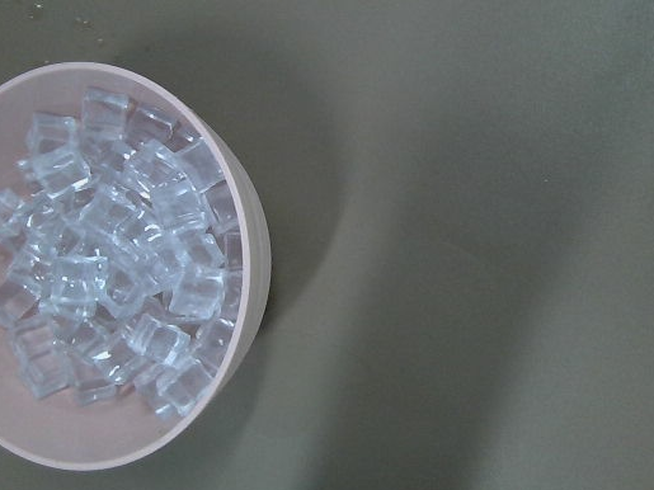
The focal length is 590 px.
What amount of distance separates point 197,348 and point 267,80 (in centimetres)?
16.6

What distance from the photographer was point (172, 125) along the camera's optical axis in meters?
0.328

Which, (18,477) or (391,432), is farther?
(18,477)

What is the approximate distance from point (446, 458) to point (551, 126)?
0.193 metres

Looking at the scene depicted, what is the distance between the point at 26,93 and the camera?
314mm

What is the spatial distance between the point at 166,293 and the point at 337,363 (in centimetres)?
10.6

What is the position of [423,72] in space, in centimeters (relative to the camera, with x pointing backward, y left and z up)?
(-33.1, -5.5, 9.8)

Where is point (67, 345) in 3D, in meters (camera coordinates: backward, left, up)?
(-0.343, 0.147, -0.057)

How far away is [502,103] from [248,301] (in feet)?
0.573

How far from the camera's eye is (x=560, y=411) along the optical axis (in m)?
0.309

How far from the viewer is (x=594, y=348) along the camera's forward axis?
0.303 meters

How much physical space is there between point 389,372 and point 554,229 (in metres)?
0.123

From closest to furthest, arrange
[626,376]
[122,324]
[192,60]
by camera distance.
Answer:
[626,376], [122,324], [192,60]

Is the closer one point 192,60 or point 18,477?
point 192,60

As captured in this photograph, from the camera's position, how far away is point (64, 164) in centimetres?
33.4

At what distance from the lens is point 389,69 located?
1.107 feet

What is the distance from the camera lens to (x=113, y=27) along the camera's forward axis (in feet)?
1.313

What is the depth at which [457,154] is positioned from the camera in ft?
1.066

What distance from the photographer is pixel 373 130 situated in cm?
34.1

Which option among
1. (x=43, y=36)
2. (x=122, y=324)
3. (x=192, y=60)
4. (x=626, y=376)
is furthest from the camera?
(x=43, y=36)

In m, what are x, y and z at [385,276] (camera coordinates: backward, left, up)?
(-0.339, -0.034, -0.018)

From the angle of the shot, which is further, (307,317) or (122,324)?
(307,317)
